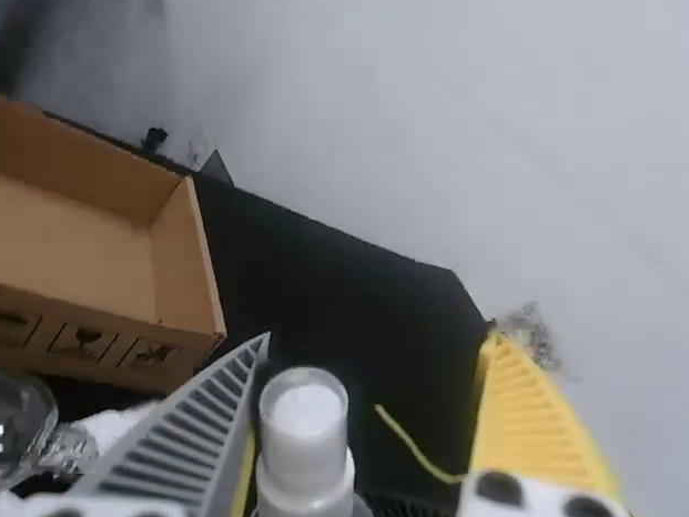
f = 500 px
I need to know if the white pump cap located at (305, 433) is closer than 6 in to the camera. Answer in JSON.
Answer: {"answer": true}
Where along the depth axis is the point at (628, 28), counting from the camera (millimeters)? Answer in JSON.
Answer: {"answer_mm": 589}
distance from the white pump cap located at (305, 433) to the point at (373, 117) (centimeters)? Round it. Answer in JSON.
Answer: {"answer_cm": 79}
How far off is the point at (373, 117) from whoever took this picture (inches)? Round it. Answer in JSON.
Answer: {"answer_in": 34}
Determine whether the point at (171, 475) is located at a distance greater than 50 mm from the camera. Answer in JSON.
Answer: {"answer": true}
